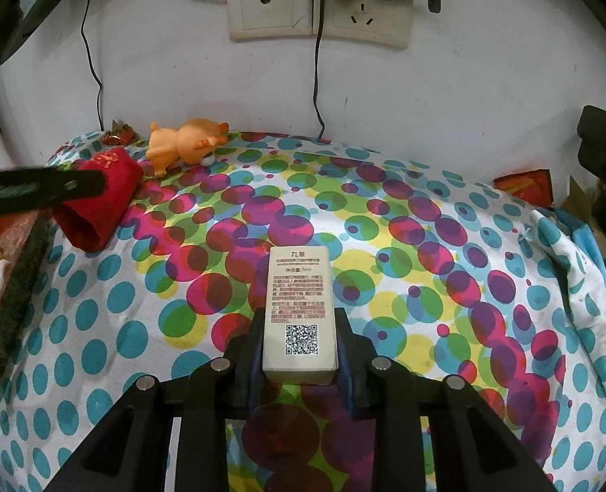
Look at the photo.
- Need the closer of pixel <381, 67> and pixel <203, 342> to the camera.
- Looks like pixel <203, 342>.
- Is a pale rectangular box in the frame? Write 1 for yes and 0 for no.
- 1
- How far away does pixel <291, 261> sit from the point where this was shot?
- The camera is 11.8 cm from pixel <291, 261>.
